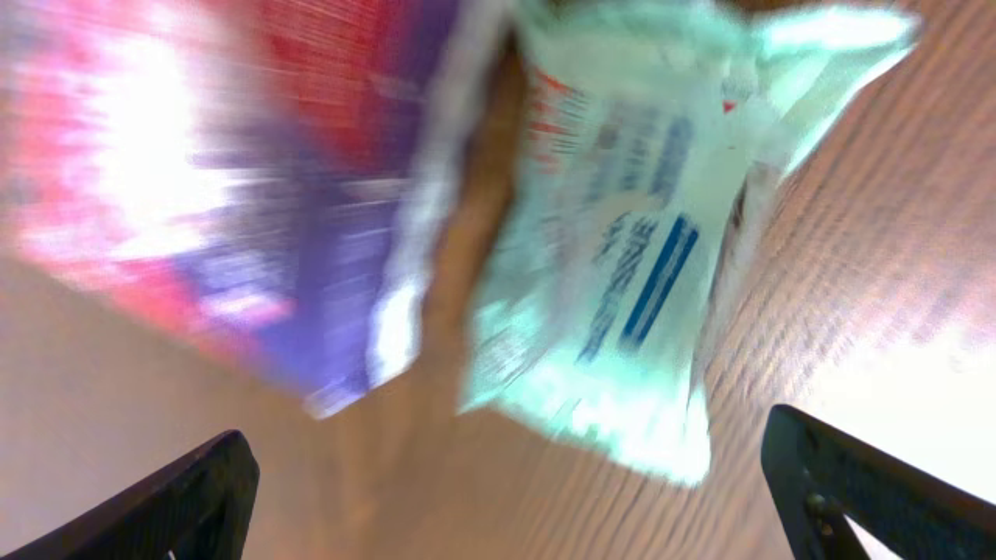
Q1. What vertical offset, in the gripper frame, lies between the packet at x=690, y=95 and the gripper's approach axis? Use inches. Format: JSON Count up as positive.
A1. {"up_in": 2.3}

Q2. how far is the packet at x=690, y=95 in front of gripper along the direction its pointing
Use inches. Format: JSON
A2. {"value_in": 3.4}

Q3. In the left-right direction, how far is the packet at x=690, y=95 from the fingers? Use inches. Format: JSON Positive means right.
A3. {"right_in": 2.3}

